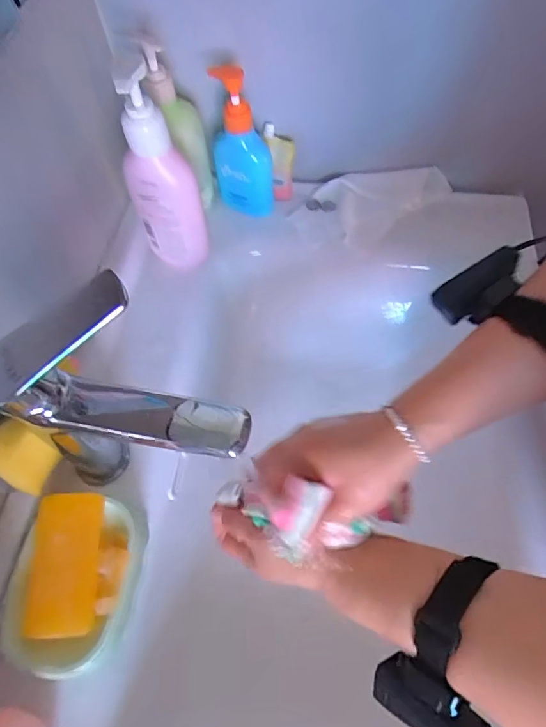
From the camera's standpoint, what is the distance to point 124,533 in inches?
15.00

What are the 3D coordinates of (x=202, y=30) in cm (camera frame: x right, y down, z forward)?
(-7.4, -35.2, 48.0)

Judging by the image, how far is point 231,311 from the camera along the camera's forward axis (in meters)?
0.610

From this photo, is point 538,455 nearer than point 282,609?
Yes

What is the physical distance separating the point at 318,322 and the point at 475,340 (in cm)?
29.0

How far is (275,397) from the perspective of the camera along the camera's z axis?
634 mm

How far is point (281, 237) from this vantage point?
1.916 feet

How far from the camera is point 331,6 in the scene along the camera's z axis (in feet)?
1.433

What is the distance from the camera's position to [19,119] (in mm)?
394

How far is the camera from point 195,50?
0.514 metres

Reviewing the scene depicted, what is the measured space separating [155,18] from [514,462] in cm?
56.5

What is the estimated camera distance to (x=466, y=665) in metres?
0.268

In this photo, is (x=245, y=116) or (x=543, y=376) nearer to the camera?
(x=543, y=376)

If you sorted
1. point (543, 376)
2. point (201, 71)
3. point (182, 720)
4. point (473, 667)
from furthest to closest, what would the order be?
1. point (201, 71)
2. point (182, 720)
3. point (543, 376)
4. point (473, 667)

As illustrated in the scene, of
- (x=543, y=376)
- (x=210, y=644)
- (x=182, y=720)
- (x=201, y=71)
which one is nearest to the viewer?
(x=543, y=376)

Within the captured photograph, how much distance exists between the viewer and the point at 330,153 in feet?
1.970

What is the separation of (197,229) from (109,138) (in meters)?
0.132

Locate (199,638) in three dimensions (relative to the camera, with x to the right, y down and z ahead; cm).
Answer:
(-7.1, 26.8, 44.3)

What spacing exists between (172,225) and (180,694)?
0.454m

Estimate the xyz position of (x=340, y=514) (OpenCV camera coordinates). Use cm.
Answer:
(4.8, 10.9, 32.7)

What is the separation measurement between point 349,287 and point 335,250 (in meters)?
0.052

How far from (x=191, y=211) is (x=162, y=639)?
42.5 centimetres
